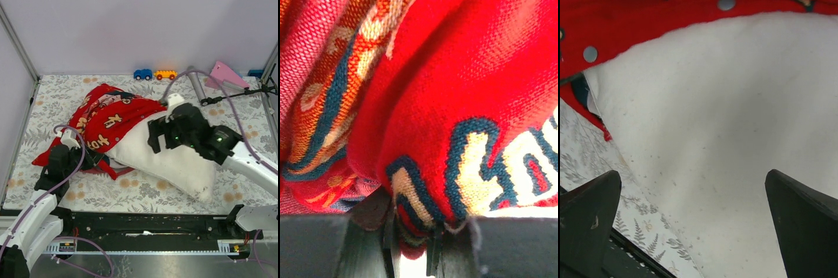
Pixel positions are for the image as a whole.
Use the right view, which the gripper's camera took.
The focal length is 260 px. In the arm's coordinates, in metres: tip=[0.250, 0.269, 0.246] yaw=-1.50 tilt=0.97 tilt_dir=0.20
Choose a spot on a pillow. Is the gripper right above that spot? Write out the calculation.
Pillow: at (772, 112)
Where the gripper would land: (707, 172)
Gap right in the picture ≈ 0.051 m
Gap up in the picture ≈ 0.043 m
Picture right, in the arm's axes = (cos(yaw), sin(yaw)) = (cos(-1.50), sin(-1.50)) = (0.071, -0.997)
Picture up, in the arm's axes = (-sin(yaw), cos(yaw)) = (0.997, 0.071)
Move = gap right · picture right + gap up · picture up = 0.051 · (0.071, -0.997) + 0.043 · (0.997, 0.071) = (0.046, -0.048) m
Goal = tip + move = (0.250, 0.269) + (0.046, -0.048) = (0.296, 0.221) m
Length of the move = √(0.046² + (-0.048)²) = 0.066 m
Lined up (within 0.02 m)? 0.066 ≥ 0.02, so no
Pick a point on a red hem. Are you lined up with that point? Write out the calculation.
Red hem: at (677, 24)
Where the gripper would land: (707, 172)
Gap right in the picture ≈ -0.022 m
Gap up in the picture ≈ 0.121 m
Picture right, in the arm's axes = (cos(yaw), sin(yaw)) = (cos(-1.50), sin(-1.50)) = (0.071, -0.997)
Picture up, in the arm's axes = (-sin(yaw), cos(yaw)) = (0.997, 0.071)
Move = gap right · picture right + gap up · picture up = -0.022 · (0.071, -0.997) + 0.121 · (0.997, 0.071) = (0.119, 0.031) m
Goal = tip + move = (0.250, 0.269) + (0.119, 0.031) = (0.369, 0.300) m
Length of the move = √(0.119² + 0.031²) = 0.123 m
Lined up (within 0.02 m)? 0.123 ≥ 0.02, so no
